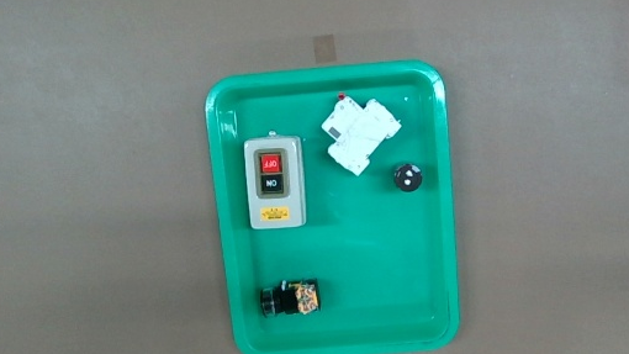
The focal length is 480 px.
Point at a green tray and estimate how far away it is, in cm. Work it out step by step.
Position in the image: (376, 243)
Endpoints: (219, 221), (452, 202)
Apparent size = sqrt((452 - 219)^2 + (221 - 202)^2) = 234 px
Physical size: about 26.0 cm
Depth = focal length * physical size / apparent size = 480 * 26.0 / 234 = 53.3 cm
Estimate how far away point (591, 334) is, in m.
0.587
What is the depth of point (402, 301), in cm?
57.7
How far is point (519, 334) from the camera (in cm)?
58.7
